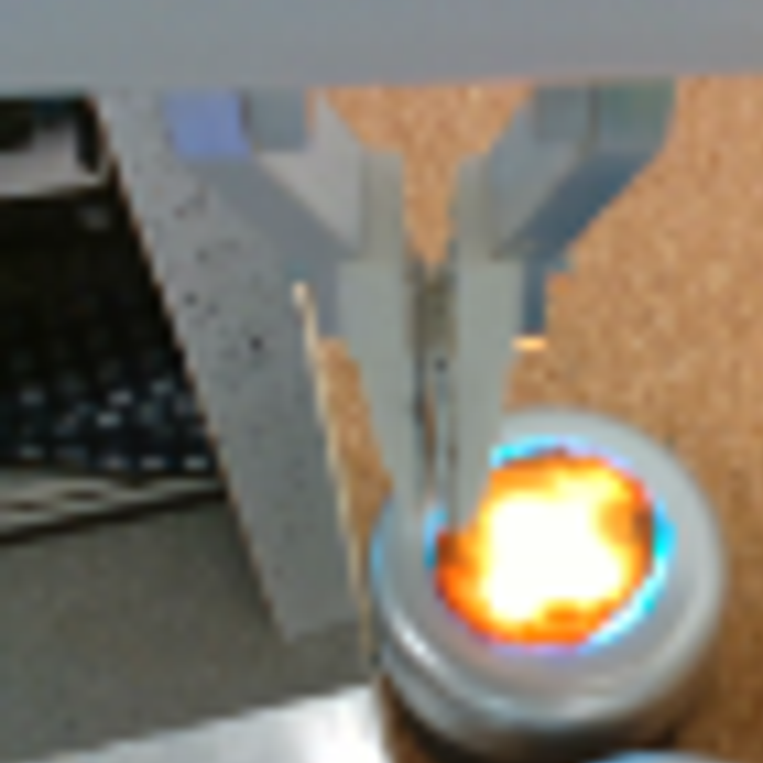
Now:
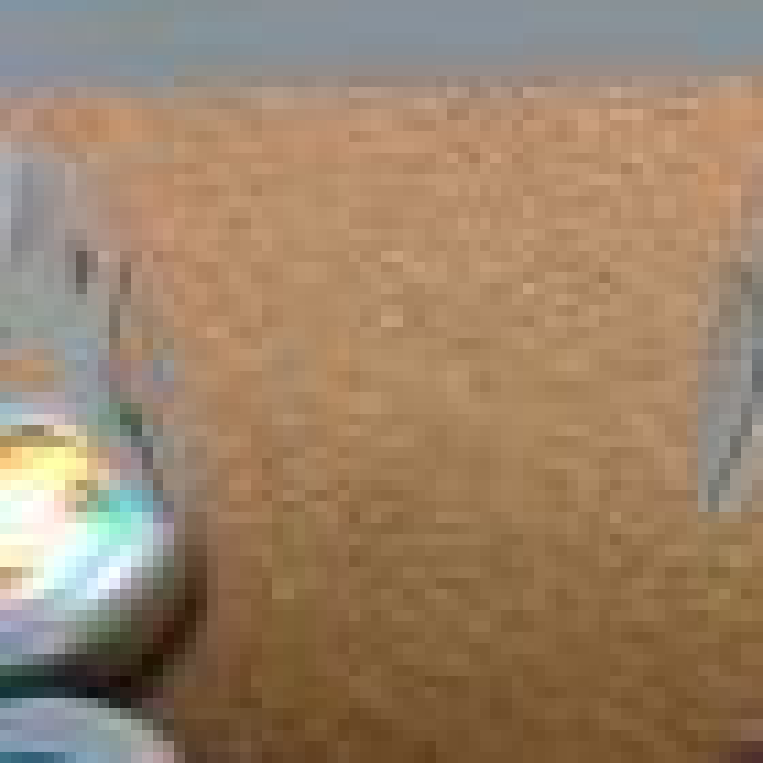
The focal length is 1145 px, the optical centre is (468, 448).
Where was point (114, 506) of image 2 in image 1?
[673, 535]
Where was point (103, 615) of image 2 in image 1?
[683, 661]
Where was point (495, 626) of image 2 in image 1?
out of view
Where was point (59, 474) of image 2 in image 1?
[595, 497]
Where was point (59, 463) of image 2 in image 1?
[594, 485]
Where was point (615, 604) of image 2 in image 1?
out of view
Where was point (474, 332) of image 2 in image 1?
out of view
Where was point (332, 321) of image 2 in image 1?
[759, 331]
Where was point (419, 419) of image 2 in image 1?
out of view
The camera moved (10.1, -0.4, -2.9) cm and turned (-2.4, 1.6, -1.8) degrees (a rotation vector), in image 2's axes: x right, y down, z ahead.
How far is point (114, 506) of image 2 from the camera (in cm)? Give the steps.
In image 1: (673, 535)
Lens distortion: small
Corrected for the turn = (673, 535) rotated by (2.4, -1.6, 1.8) degrees = (638, 492)
Parallax in x = 638 - 114 = 524 px
Pixels from centre = 638 - 468 = 170 px
Depth = (focal length * move right - pixels from centre * move ahead) / parallax = (1145 * 10.1 - 170 * (-2.9)) / 524 = (11564.5 - (-493)) / 524 = 12057.5 / 524 = 23.0 cm
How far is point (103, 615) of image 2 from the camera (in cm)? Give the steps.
In image 1: (683, 661)
Lens distortion: small
Corrected for the turn = (683, 661) rotated by (2.4, -1.6, 1.8) degrees = (643, 617)
Parallax in x = 643 - 103 = 540 px
Pixels from centre = 643 - 468 = 175 px
Depth = (focal length * move right - pixels from centre * move ahead) / parallax = (1145 * 10.1 - 175 * (-2.9)) / 540 = (11564.5 - (-507.5)) / 540 = 12072 / 540 = 22.4 cm
